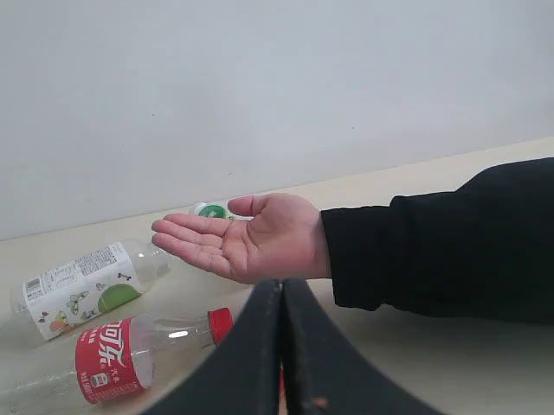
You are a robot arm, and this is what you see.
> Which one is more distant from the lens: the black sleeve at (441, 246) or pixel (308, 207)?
pixel (308, 207)
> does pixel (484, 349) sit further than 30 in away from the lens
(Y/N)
N
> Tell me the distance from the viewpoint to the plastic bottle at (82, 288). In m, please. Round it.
0.46 m.
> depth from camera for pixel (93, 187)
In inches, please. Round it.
Depth: 28 in.
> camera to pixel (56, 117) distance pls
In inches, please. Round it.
26 in or so.
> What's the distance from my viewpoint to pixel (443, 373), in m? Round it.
It's 0.34 m away.
